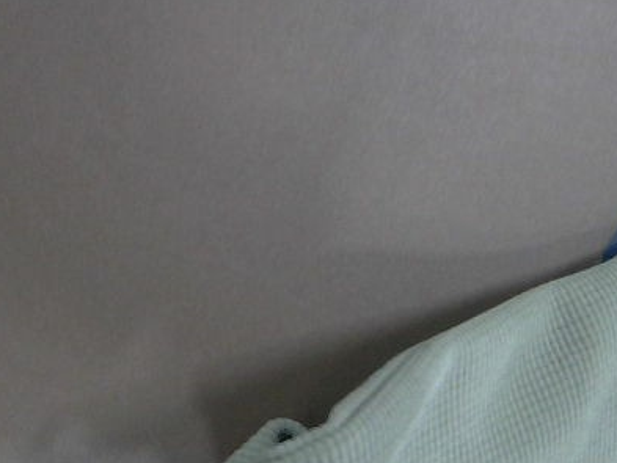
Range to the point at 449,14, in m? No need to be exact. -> about 0.19 meters
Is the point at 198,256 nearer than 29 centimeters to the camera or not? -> yes
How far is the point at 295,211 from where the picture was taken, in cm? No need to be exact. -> about 18 centimeters
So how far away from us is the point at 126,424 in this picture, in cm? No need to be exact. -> about 17 centimeters
